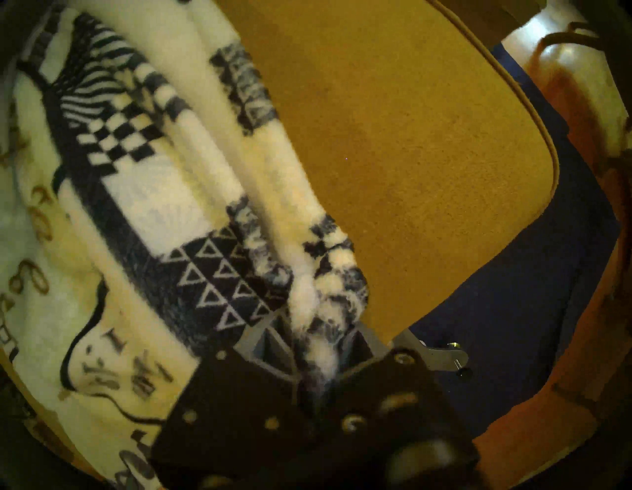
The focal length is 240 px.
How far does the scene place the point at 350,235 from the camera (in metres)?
0.18

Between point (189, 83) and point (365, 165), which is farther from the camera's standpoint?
point (365, 165)

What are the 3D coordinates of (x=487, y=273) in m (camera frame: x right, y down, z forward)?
(0.657, 0.116, 0.831)

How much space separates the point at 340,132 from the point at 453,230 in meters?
0.11

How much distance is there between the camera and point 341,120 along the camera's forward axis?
0.517 feet

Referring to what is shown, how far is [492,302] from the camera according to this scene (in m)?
0.86

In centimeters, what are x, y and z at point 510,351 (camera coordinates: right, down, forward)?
(89.7, 49.0, 92.8)

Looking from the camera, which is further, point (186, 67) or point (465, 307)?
point (465, 307)

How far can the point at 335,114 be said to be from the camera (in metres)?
0.16

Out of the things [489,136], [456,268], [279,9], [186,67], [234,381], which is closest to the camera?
[234,381]

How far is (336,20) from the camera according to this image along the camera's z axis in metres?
0.14

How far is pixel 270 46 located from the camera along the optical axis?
0.482ft

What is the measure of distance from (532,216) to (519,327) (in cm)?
104.9

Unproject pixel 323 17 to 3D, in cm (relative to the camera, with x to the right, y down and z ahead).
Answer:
(0.8, -15.5, 14.3)

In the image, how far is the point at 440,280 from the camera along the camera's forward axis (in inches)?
8.01

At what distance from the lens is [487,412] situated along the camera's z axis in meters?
1.04

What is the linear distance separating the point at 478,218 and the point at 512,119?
3.48 inches

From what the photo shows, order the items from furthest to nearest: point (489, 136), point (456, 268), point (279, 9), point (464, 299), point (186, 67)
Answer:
point (464, 299)
point (456, 268)
point (489, 136)
point (279, 9)
point (186, 67)

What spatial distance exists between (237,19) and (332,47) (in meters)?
0.07

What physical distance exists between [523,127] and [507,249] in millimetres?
844

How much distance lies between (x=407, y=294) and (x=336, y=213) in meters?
0.10

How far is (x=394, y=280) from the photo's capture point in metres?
0.19

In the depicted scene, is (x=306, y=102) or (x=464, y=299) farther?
(x=464, y=299)
